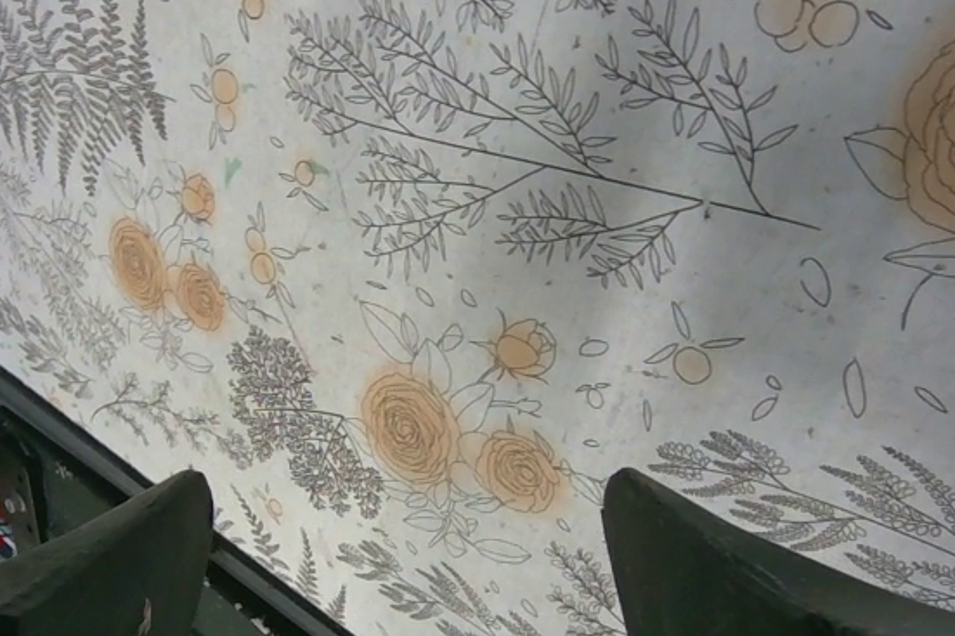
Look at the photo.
Question: Is the black base rail at 241,607 inside 600mm of the manipulator's finger tips? Reply YES or NO.
Answer: YES

